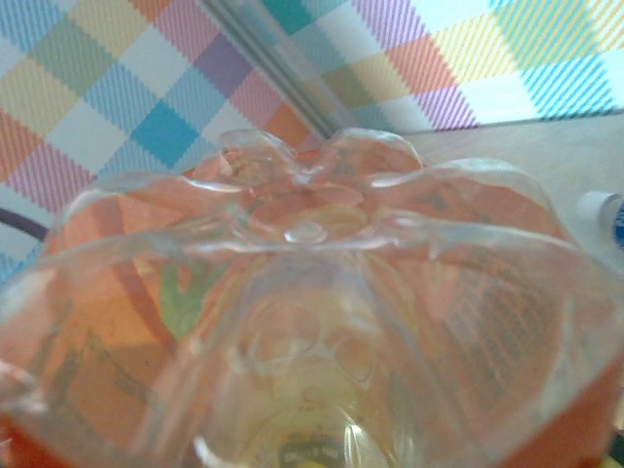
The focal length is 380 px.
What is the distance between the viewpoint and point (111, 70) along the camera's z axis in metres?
0.61

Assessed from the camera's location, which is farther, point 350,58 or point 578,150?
point 350,58

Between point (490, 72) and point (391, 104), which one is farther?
point (391, 104)

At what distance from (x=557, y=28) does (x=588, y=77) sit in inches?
2.78

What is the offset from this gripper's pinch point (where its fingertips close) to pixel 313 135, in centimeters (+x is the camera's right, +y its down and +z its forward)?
(1.2, -25.6, 74.9)

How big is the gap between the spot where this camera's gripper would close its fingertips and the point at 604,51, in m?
0.49

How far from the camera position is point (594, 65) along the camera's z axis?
1.360 feet

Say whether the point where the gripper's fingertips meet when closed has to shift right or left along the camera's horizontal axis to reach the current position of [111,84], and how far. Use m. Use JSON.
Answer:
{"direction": "left", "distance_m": 0.320}

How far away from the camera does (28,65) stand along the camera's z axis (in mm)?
556

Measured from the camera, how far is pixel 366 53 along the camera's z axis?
0.60 m

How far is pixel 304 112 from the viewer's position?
2.666 feet

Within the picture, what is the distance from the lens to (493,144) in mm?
538

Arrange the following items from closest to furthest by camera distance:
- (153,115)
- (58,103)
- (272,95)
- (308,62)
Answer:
(58,103), (153,115), (308,62), (272,95)

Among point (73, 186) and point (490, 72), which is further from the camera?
point (73, 186)

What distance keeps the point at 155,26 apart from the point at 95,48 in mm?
106

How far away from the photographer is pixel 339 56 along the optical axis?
641mm

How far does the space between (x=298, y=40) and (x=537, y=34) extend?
0.39 meters

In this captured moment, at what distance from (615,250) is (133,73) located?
0.70 meters

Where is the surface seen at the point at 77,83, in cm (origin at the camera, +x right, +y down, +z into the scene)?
(-35.9, -23.7, 59.2)

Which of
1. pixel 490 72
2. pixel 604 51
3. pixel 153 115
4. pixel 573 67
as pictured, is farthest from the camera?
pixel 153 115

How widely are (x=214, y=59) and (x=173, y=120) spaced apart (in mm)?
140

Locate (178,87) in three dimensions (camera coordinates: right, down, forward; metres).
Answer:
(-0.228, -0.263, 0.675)

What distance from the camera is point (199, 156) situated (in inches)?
28.07

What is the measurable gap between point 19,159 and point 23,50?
0.16m

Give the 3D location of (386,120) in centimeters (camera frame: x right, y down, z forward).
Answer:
(14.8, -21.5, 71.5)

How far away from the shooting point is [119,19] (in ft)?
2.00
